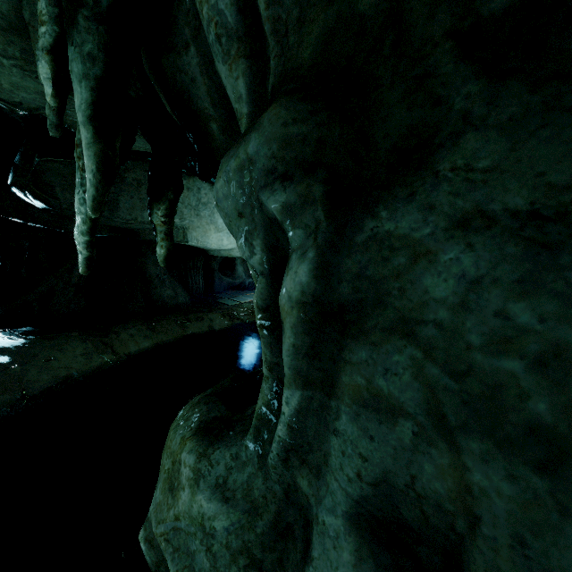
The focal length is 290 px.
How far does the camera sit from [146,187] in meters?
5.90

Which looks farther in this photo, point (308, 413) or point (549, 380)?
point (308, 413)

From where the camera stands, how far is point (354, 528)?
3.16ft

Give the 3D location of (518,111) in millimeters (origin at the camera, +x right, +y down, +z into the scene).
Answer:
(595, -446, 730)

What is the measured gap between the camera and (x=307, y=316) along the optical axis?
0.99 meters

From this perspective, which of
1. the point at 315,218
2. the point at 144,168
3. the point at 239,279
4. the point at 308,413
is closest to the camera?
the point at 315,218

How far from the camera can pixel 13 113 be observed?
5.05m

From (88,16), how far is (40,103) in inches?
89.5

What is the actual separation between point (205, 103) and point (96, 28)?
0.58 metres

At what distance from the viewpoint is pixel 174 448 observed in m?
1.71

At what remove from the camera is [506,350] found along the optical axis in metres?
0.64

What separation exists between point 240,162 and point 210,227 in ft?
20.8

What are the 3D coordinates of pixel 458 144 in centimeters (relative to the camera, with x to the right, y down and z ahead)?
(48, -40, 80)

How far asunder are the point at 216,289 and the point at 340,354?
1287cm

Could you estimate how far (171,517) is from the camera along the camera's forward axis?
1503 mm

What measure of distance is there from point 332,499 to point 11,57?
12.7 feet

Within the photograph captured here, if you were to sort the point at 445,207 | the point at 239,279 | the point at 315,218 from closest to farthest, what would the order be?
the point at 445,207
the point at 315,218
the point at 239,279

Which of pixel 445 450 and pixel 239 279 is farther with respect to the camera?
pixel 239 279

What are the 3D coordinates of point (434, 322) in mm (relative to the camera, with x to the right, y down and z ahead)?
(395, 96, 759)

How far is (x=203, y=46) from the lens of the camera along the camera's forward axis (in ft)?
5.16

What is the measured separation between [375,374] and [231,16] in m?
1.63

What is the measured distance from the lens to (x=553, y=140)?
2.24 ft

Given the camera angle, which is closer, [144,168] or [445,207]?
[445,207]
